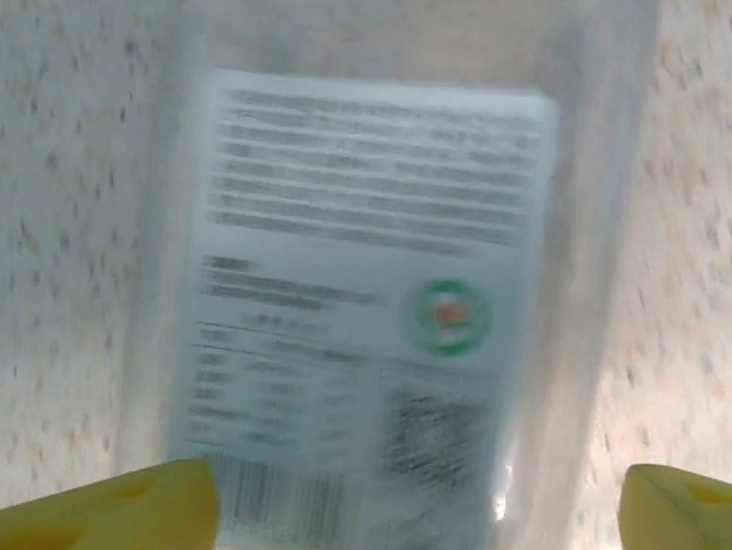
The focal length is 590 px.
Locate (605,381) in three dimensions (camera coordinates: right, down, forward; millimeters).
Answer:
(58, 26, 138)

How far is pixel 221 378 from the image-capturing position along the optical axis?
0.529 ft

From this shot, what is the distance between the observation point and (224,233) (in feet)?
0.523

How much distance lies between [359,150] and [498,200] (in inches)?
1.47

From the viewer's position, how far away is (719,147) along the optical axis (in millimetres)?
130

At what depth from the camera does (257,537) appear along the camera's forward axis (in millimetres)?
161

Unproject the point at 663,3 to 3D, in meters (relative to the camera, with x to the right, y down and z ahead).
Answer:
(0.069, -0.063, 0.132)

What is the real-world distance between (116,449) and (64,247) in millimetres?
59

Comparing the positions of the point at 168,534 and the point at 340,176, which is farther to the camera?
the point at 340,176

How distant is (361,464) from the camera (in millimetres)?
153

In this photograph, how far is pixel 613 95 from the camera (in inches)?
5.32

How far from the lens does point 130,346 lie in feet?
0.549

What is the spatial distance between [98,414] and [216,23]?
0.369 ft

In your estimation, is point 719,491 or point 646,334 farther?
point 646,334

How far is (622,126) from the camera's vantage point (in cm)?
13.5

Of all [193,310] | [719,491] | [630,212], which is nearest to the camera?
[719,491]

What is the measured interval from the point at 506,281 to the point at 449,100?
1.85 inches

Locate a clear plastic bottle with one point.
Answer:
[379, 265]
